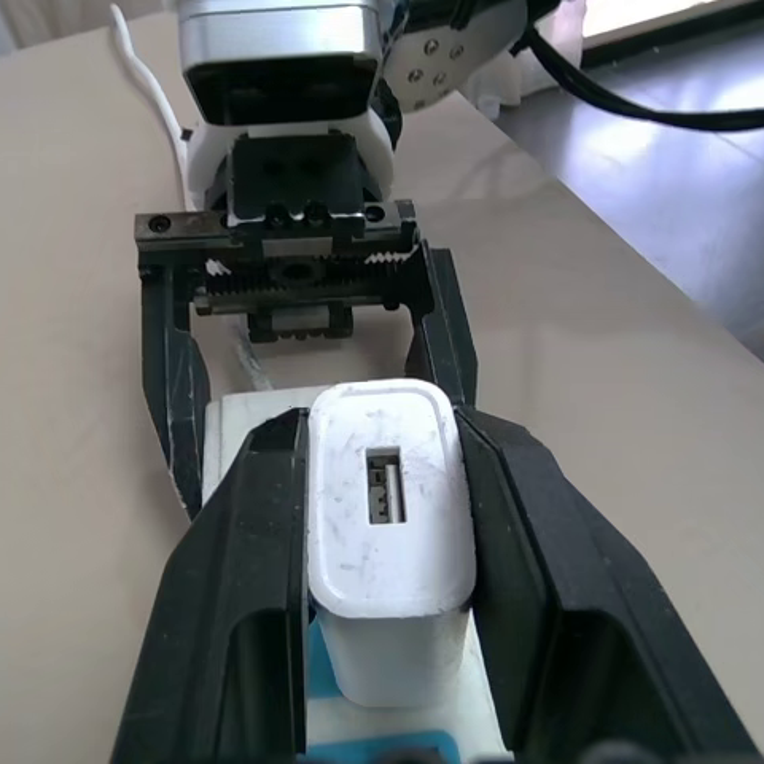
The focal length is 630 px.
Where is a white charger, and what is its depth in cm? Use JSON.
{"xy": [389, 518], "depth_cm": 8.8}
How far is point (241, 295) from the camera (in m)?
0.186
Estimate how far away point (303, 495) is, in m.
0.077
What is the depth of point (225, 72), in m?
0.133
